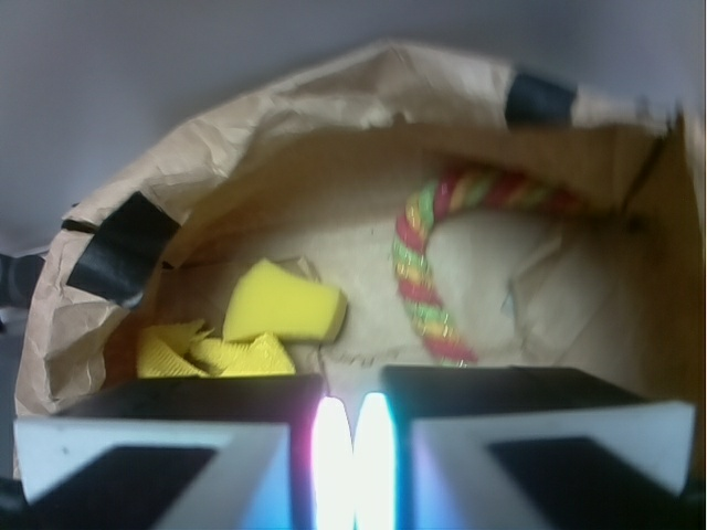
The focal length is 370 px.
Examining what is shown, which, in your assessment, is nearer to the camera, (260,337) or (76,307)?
(76,307)

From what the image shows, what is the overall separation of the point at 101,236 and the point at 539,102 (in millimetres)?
144

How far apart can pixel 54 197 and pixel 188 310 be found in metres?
0.11

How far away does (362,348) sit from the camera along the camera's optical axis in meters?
0.20

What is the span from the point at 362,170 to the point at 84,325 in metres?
0.14

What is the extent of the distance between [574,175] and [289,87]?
11.6cm

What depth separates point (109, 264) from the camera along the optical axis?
0.12 meters

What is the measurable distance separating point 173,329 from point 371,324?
0.347 ft

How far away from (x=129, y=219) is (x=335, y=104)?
0.266 feet

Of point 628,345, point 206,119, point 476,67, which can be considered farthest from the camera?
point 628,345

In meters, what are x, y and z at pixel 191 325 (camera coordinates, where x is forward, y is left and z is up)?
(0.204, 0.082, -0.031)

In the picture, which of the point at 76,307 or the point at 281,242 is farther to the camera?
the point at 281,242

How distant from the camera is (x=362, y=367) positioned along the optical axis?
0.632 feet

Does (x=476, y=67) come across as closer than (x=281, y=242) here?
Yes

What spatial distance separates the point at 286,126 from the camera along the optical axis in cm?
12.9

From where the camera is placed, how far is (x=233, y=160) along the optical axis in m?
0.13

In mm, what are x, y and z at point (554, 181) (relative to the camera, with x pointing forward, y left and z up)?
(157, -96, 39)

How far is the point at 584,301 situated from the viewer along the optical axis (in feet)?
0.57

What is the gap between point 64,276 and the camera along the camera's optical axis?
0.373 ft

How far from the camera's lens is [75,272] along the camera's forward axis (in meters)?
0.12

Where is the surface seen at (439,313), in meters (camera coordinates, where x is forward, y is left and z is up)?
(0.183, -0.052, -0.022)

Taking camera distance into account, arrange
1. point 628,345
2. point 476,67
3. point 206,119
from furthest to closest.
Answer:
point 628,345 → point 206,119 → point 476,67

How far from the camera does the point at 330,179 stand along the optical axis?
0.627 feet
